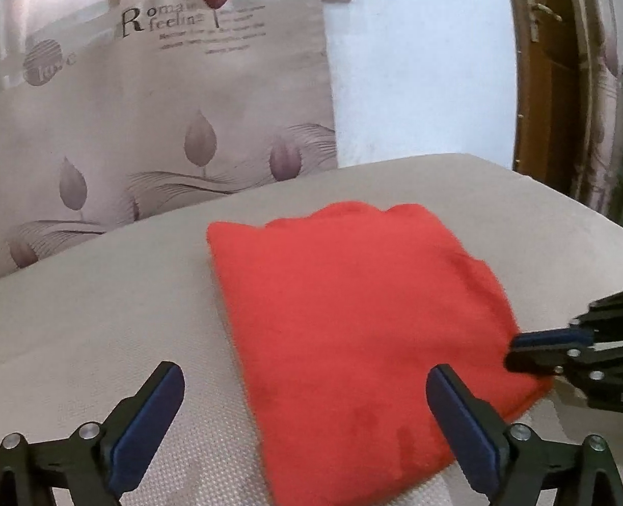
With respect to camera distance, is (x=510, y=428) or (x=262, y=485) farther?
(x=262, y=485)

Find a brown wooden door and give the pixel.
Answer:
[537, 64]

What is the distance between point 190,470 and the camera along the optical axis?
5.86 inches

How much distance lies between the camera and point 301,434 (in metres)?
0.142

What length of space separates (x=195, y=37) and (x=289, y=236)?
1.067ft

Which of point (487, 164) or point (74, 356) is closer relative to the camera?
point (74, 356)

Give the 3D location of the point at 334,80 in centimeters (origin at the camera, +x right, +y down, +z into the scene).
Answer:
(4.2, -30.4, 49.6)

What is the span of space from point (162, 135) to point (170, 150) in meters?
0.028

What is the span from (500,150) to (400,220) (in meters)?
0.627

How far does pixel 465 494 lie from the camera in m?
0.123

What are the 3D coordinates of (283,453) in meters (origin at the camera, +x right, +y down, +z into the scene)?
(-0.014, 0.100, 0.135)

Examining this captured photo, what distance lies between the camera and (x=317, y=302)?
218mm

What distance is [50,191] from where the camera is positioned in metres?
0.373

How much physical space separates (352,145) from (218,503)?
571 millimetres

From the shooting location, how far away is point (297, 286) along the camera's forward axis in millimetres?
232

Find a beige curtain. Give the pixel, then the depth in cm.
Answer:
(125, 125), 38.0 cm

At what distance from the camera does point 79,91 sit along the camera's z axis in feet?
1.067

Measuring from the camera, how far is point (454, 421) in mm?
81

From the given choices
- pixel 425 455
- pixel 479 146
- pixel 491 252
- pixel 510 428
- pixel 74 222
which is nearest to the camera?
pixel 510 428
